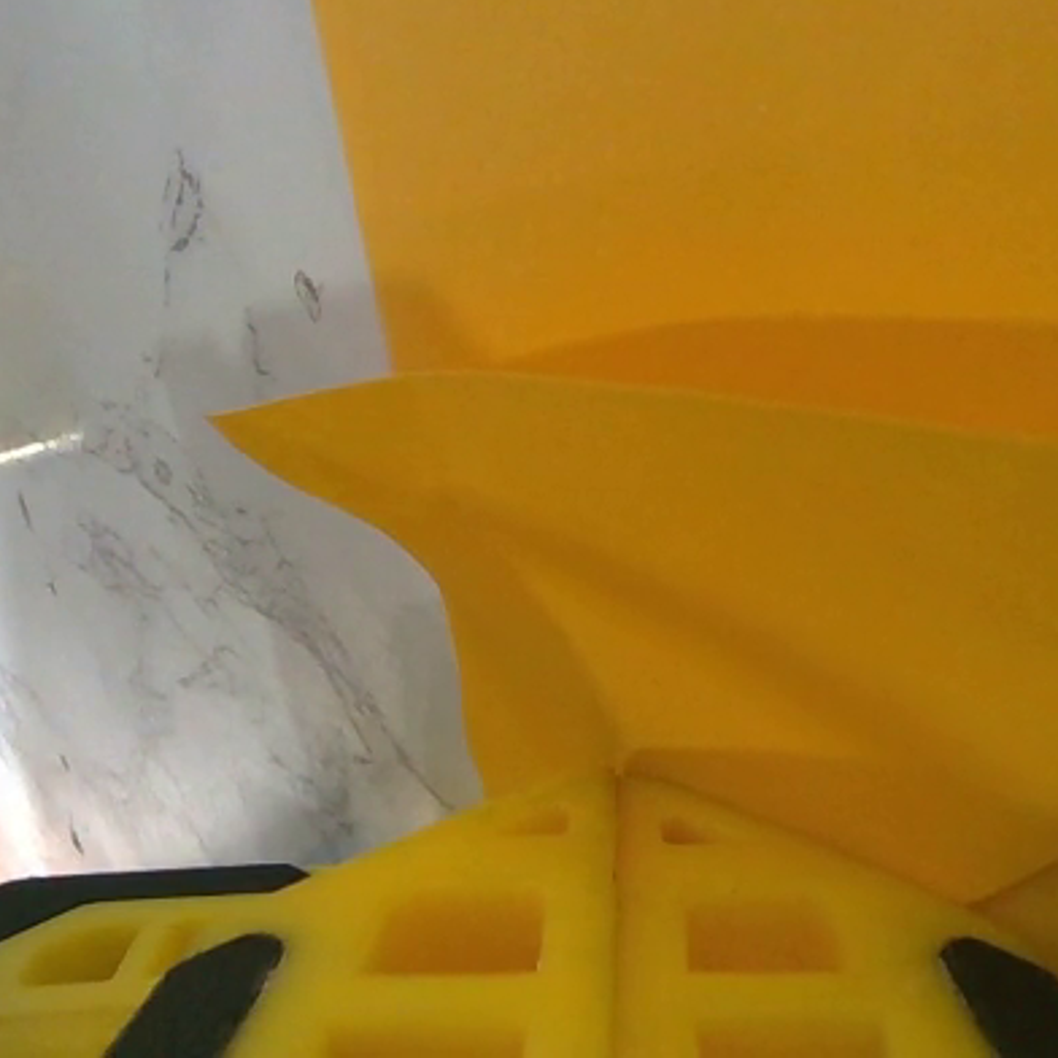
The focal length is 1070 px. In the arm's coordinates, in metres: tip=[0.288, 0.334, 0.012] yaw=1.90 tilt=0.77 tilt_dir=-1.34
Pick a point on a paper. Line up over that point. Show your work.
Paper: at (883, 576)
Where the gripper would land: (627, 823)
Gap right in the picture ≈ 0.025 m
Gap up in the picture ≈ 0.035 m
Picture right, in the arm's axes = (cos(yaw), sin(yaw)) = (cos(1.90), sin(1.90)) = (-0.323, 0.946)
Picture up, in the arm's axes = (-sin(yaw), cos(yaw)) = (-0.946, -0.323)
Move = gap right * picture right + gap up * picture up = 0.025 * (-0.323, 0.946) + 0.035 * (-0.946, -0.323) = (-0.041, 0.012) m
Target = tip + move = (0.288, 0.334) + (-0.041, 0.012) = (0.247, 0.346) m
Distance to move = sqrt((-0.041)^2 + 0.012^2) = 0.043 m
Already lined up (within 0.02 m)? 0.043 >= 0.02, so no
